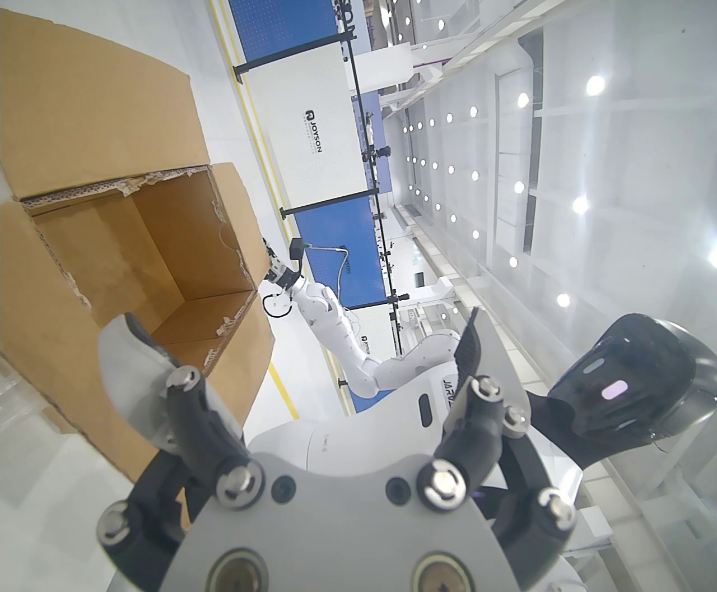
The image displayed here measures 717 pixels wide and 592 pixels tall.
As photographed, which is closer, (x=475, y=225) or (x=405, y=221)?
(x=475, y=225)

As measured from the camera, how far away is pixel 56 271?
17.5cm

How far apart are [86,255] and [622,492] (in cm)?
642.5

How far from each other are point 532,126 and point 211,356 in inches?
254.94

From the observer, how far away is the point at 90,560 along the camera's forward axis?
27.8 centimetres

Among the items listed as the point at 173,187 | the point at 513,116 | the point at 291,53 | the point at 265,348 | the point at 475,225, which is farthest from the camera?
the point at 475,225

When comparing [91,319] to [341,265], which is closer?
[91,319]

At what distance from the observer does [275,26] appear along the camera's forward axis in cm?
222.6

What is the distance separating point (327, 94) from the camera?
2.50 metres

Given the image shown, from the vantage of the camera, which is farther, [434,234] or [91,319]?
[434,234]

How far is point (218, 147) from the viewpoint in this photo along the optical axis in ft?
6.52

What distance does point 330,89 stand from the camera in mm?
2472

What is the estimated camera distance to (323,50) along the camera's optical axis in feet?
7.57

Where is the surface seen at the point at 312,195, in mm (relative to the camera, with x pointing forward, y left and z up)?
(3040, 347, 1189)

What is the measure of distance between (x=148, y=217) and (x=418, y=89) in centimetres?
821.4

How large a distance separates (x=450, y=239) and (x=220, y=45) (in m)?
6.95

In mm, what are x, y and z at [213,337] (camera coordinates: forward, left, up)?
(398, 194, -55)

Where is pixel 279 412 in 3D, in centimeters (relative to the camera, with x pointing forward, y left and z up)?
(239.6, 57.1, -100.3)

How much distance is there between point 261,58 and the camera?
7.689 feet

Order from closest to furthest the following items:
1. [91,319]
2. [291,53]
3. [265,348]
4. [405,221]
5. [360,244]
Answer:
[91,319] → [265,348] → [291,53] → [360,244] → [405,221]

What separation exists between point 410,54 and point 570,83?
2.94 meters

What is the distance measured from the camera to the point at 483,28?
4.36 m

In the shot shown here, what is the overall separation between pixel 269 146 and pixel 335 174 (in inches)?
29.20
